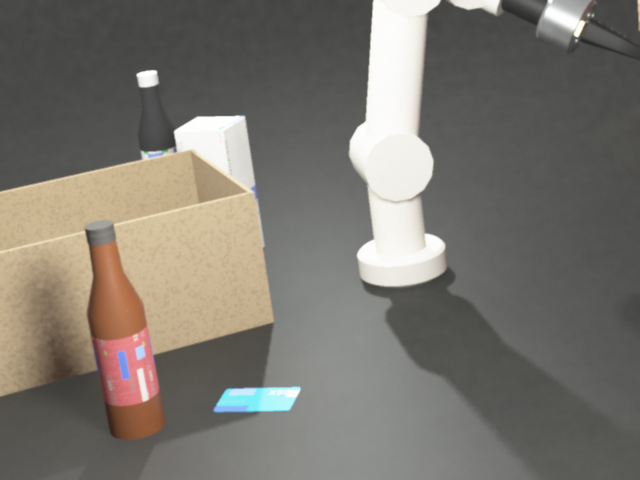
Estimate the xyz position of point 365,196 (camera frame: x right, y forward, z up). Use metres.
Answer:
(0.071, 2.170, 0.068)

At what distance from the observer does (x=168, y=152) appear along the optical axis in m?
2.144

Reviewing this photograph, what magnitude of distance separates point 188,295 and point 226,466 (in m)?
0.338

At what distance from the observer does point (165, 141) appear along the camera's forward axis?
7.011ft

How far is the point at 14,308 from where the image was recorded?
5.267 feet

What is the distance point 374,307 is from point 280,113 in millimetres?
1081

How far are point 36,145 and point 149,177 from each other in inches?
37.01

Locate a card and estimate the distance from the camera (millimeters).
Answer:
(257, 399), 1526 millimeters

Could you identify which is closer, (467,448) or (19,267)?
(467,448)

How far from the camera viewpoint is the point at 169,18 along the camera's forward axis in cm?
400.6

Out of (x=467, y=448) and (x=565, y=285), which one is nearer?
(x=467, y=448)

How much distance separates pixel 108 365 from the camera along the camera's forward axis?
144.9cm

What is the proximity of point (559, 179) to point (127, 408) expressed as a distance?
0.911 meters

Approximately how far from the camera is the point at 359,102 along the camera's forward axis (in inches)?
108.40

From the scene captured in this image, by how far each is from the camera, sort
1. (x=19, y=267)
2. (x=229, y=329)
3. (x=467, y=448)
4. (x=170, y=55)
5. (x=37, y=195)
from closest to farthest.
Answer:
(x=467, y=448) → (x=19, y=267) → (x=229, y=329) → (x=37, y=195) → (x=170, y=55)

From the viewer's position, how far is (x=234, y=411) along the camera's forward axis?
1506 millimetres

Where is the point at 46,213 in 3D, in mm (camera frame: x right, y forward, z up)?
(-363, 1852, 35)

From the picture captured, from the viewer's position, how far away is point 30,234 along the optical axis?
185.2 cm
